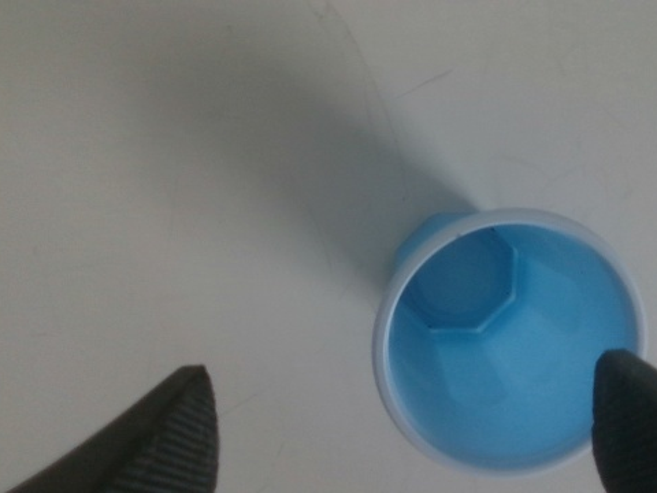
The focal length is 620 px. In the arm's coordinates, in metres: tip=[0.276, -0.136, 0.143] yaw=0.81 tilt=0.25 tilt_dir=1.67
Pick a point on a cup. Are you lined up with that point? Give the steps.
Cup: pixel (500, 344)
Where the gripper would land: (375, 332)
Offset right in the image ≈ 0.048 m
Offset up in the image ≈ -0.020 m
Image right, in the arm's axes = (cos(yaw), sin(yaw)) = (cos(0.81), sin(0.81)) = (0.689, 0.724)
Image up, in the arm's axes = (-sin(yaw), cos(yaw)) = (-0.724, 0.689)
Move = offset right · image right + offset up · image up = 0.048 · (0.689, 0.724) + (-0.020) · (-0.724, 0.689) = (0.048, 0.021) m
New position = tip + move = (0.276, -0.136) + (0.048, 0.021) = (0.324, -0.115) m
Length of the move = √(0.048² + 0.021²) = 0.052 m
Lined up (within 0.02 m)? 0.052 ≥ 0.02, so no
